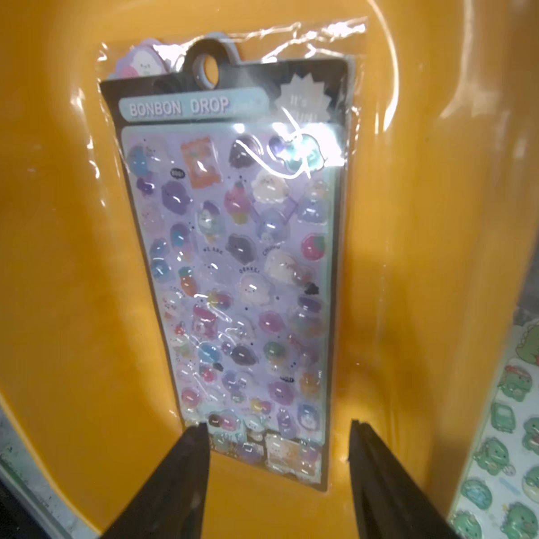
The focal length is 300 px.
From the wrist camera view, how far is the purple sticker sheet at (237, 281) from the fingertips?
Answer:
6.0 centimeters.
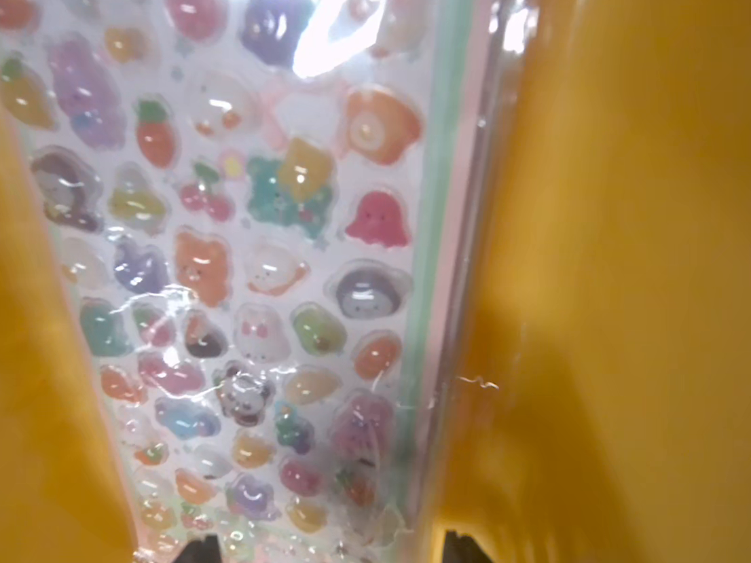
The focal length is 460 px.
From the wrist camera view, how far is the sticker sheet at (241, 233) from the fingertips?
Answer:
6.6 centimeters.
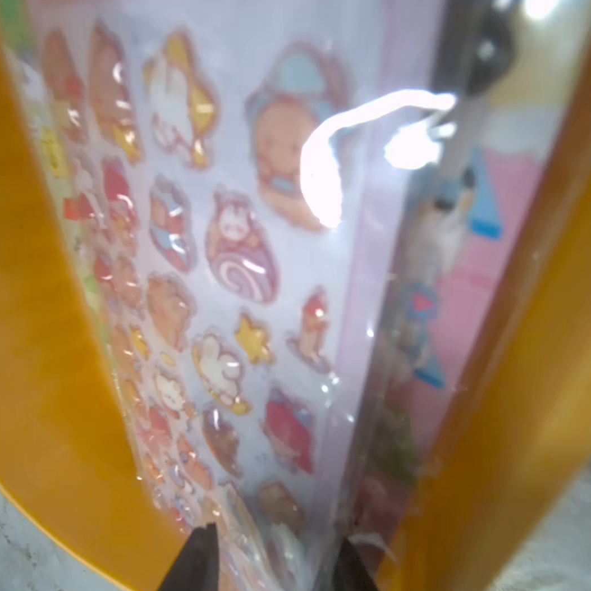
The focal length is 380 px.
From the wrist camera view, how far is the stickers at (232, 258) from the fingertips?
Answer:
6.8 centimeters.
